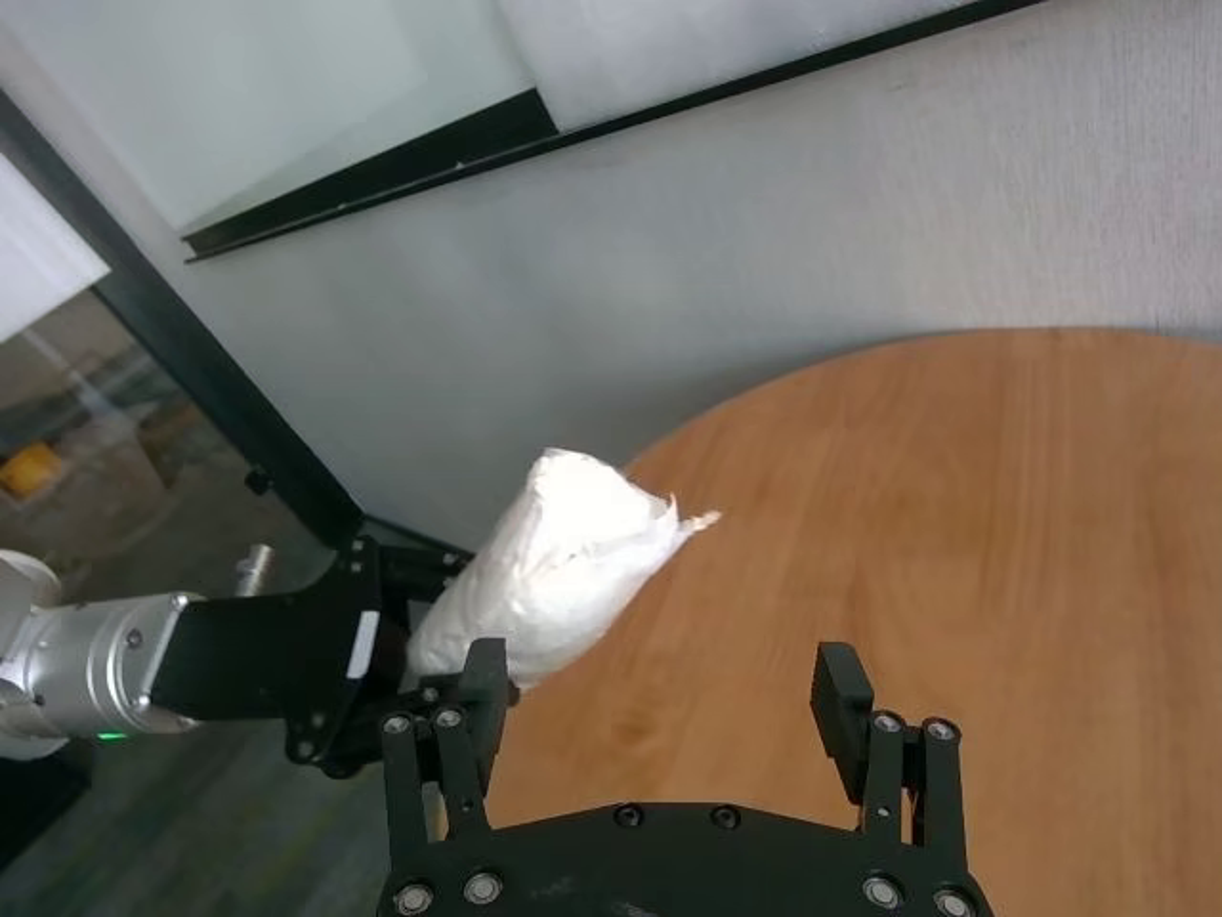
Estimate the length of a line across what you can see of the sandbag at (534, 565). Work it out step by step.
Actual size ≈ 4.6 cm
Edge pixels: (496, 528), (603, 634)
Size in the image = √((603 − 496)² + (634 − 528)²) = 151 px
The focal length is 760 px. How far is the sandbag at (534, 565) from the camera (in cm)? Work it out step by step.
Distance = focal length × actual size ÷ size in the image = 760 × 4.6 ÷ 151 = 23.2 cm
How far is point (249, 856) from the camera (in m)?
1.671
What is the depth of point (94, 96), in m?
1.383
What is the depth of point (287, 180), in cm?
115.6
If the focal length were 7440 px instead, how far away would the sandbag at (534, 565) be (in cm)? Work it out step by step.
Distance = focal length × actual size ÷ size in the image = 7440 × 4.6 ÷ 151 = 226.6 cm
